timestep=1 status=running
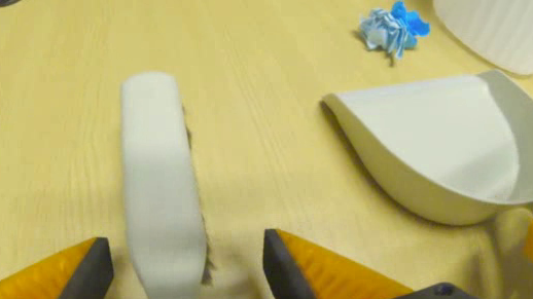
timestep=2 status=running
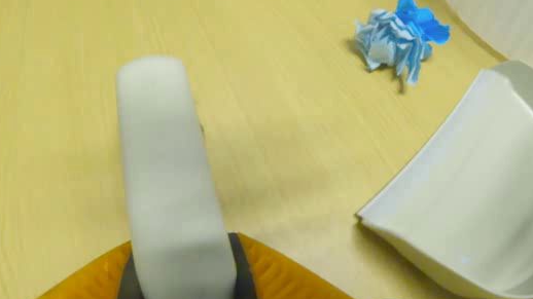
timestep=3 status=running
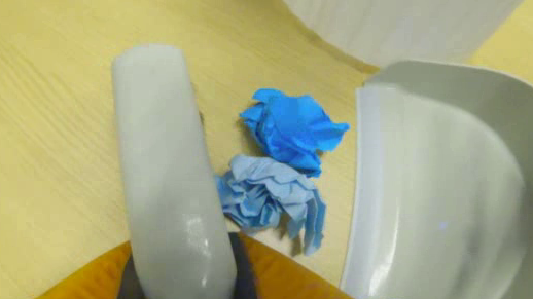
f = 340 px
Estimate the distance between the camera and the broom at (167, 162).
4.8 inches
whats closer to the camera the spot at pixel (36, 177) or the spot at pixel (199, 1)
the spot at pixel (36, 177)
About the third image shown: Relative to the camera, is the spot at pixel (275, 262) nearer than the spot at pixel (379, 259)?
yes
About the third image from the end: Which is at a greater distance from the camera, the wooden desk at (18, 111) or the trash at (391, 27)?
the trash
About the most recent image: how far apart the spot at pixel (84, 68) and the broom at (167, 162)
4.3 inches
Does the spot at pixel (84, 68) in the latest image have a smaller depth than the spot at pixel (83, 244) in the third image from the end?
no
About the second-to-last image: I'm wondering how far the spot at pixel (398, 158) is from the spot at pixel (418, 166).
0.6 inches
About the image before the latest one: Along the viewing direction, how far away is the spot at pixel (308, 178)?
7.8 inches
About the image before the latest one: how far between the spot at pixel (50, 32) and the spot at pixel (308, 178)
10.3 inches
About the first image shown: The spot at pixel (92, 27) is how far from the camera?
12.0 inches
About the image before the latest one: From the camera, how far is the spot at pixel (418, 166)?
8.2 inches
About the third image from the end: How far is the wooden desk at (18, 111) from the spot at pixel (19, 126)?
0.8 inches
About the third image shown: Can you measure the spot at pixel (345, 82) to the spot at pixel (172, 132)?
5.0 inches
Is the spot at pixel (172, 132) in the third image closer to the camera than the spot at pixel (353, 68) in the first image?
yes
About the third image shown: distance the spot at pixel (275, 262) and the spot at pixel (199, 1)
7.8 inches
